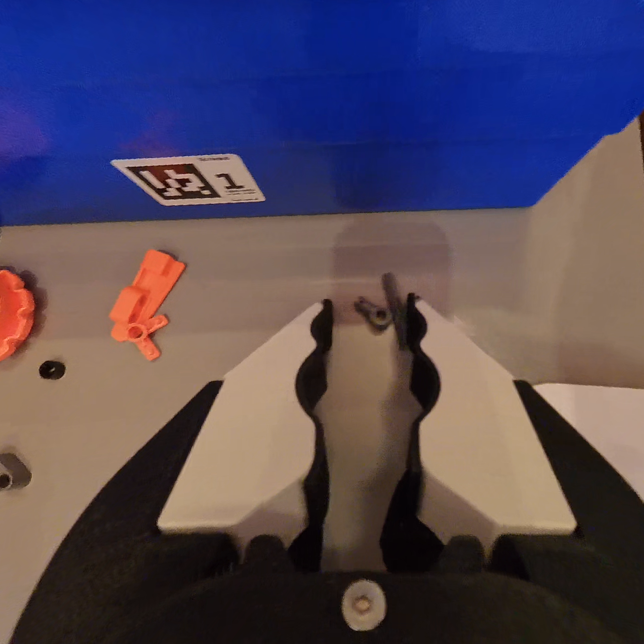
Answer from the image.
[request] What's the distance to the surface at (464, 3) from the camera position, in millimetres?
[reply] 69 millimetres.
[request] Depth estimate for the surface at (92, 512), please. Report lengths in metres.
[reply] 0.067 metres.
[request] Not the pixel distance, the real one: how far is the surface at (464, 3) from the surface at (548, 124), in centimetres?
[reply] 4.9 centimetres.
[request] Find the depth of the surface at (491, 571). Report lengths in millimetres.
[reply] 61 millimetres.
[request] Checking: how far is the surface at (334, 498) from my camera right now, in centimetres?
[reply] 13.9 centimetres.
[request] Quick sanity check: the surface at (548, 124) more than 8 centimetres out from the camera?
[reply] Yes.
